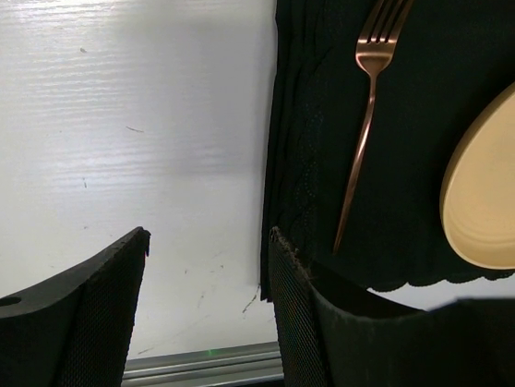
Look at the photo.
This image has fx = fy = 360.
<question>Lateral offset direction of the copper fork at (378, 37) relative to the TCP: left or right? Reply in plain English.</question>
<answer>Measured against the claw, the copper fork at (378, 37) lies right.</answer>
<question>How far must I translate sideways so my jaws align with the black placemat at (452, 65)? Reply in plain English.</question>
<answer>The horizontal offset in the image from the tool tip to the black placemat at (452, 65) is 164 millimeters to the right.</answer>
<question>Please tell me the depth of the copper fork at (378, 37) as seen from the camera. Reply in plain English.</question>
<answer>The depth of the copper fork at (378, 37) is 226 millimeters.</answer>
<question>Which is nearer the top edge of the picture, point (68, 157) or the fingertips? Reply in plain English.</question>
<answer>Point (68, 157) is nearer the top of the picture than the fingertips.</answer>
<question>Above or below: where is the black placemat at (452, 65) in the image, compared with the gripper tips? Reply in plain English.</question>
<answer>In the image, the black placemat at (452, 65) is above the gripper tips.</answer>
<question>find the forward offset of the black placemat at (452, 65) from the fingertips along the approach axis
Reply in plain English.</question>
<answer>Along where the gripper points, the separation between its tips and the black placemat at (452, 65) is 143 millimeters.</answer>
